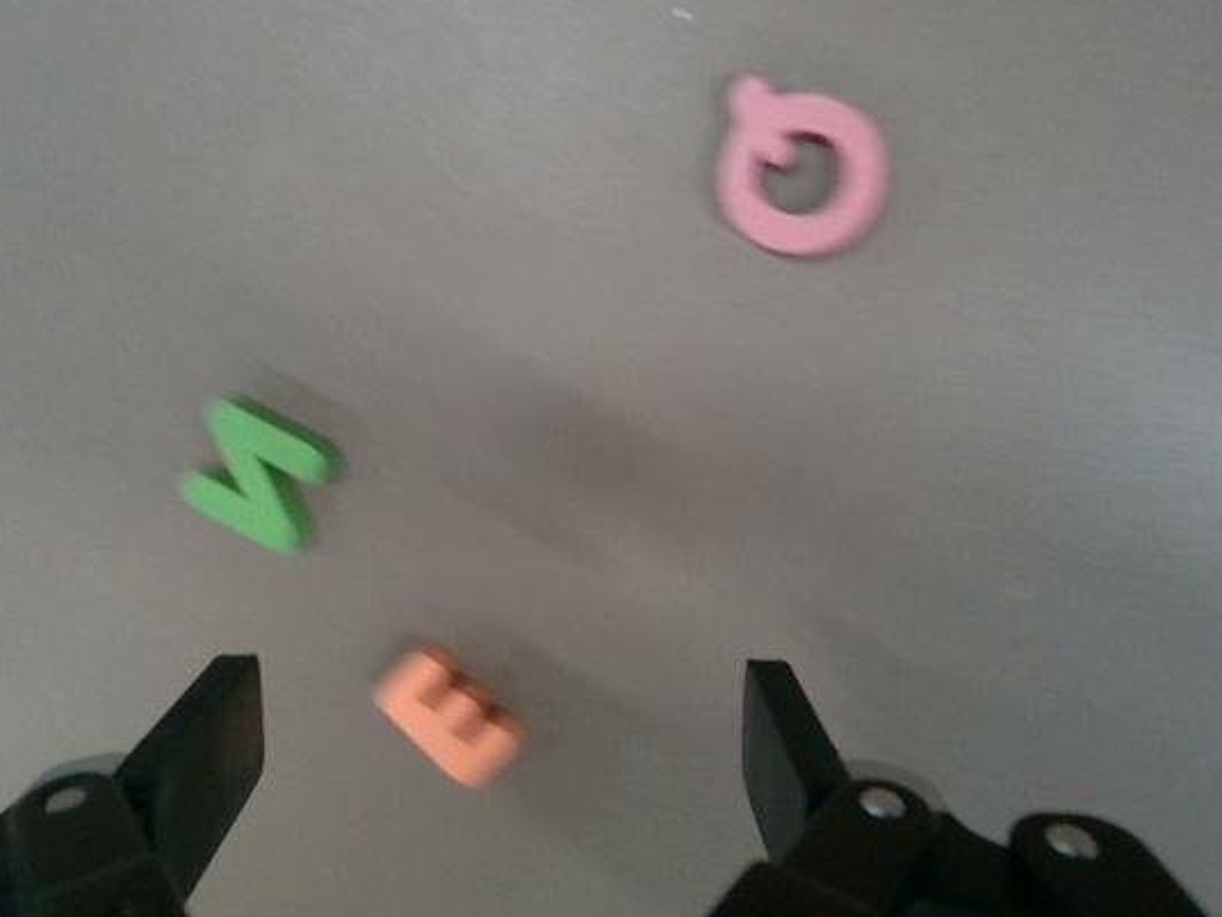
Prompt: Which way must the green letter seen at (x=261, y=471) move to reach the orange letter seen at (x=447, y=715), left or right?
A. left
B. right
Response: B

Prompt: Can you confirm whether the orange letter seen at (x=447, y=715) is wider than 1 centimetre?
A. Yes
B. No
Response: A

Prompt: For reaching the orange letter seen at (x=447, y=715), does the green letter seen at (x=261, y=471) go up or down in the picture?
A. down
B. up
Response: A

